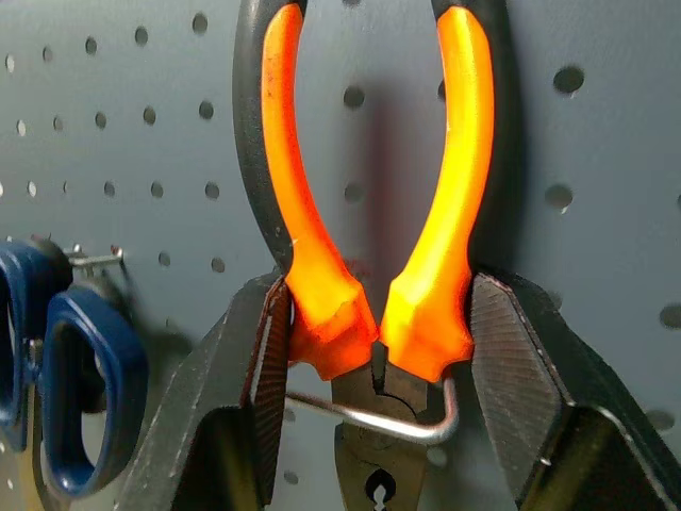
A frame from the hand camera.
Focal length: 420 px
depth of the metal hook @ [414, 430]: 3.5 inches
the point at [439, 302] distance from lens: 3.3 inches
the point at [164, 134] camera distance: 5.2 inches
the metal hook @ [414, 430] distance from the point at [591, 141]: 2.8 inches
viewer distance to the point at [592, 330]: 3.7 inches
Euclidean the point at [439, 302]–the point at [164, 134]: 4.0 inches
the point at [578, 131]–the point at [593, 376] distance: 2.1 inches
